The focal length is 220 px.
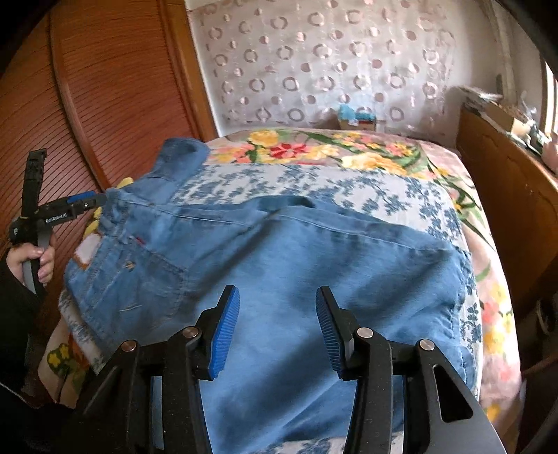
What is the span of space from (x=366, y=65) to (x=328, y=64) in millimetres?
316

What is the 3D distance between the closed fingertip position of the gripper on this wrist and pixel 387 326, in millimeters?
95

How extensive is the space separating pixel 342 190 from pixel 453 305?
8.81 inches

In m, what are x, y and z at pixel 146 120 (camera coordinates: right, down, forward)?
(-0.652, -0.572, 0.818)

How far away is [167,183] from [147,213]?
0.115 m

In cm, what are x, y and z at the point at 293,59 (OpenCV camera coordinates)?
(12.8, -149.8, 139.5)

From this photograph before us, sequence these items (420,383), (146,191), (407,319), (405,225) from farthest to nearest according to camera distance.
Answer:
(146,191) → (405,225) → (407,319) → (420,383)

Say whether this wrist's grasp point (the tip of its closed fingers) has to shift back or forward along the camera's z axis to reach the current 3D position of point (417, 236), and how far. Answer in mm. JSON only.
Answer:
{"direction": "forward", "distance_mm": 75}

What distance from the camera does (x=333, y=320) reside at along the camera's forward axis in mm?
83

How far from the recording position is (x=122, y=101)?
0.645m

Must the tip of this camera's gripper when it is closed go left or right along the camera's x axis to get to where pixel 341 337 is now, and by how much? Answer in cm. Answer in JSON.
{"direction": "right", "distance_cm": 2.3}

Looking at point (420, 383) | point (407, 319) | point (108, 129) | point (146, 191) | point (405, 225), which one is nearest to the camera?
point (420, 383)

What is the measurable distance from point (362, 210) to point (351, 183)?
0.068 metres

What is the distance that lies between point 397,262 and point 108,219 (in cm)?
41.8

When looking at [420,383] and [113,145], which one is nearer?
[420,383]

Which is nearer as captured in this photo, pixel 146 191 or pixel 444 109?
pixel 146 191

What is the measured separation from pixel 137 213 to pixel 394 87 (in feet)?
6.410

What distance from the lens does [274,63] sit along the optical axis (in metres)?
1.456

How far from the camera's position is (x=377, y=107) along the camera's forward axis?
147.6 centimetres

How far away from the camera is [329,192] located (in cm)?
31.3

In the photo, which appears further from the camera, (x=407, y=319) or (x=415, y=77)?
(x=415, y=77)

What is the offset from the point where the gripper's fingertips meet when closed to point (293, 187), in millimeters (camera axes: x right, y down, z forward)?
(23, -113, 206)

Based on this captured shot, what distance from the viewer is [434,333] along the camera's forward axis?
13.2 cm

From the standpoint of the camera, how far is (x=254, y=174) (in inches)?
15.08

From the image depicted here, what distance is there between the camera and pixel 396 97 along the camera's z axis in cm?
134.4

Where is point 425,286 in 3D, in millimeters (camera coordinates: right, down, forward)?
(133, 45, 160)

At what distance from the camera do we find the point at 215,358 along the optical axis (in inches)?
2.64
